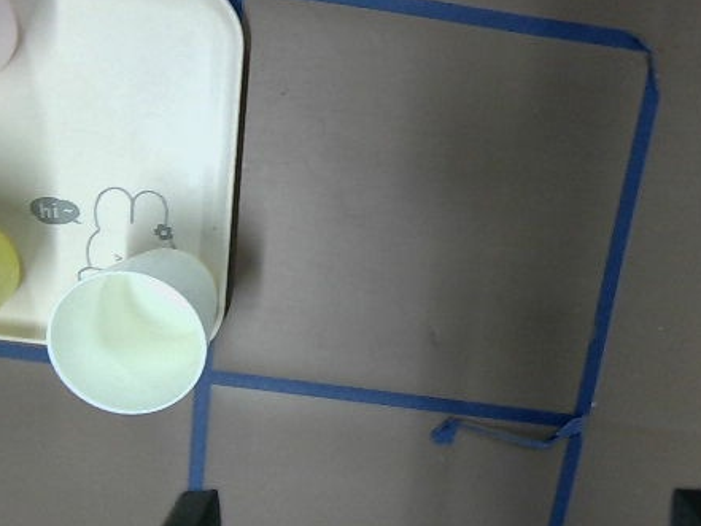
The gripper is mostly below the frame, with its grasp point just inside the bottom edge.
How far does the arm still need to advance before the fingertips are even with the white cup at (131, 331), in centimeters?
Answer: 27.7 centimeters
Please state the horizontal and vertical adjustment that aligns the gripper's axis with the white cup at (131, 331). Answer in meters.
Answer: left by 0.172 meters and down by 0.029 meters
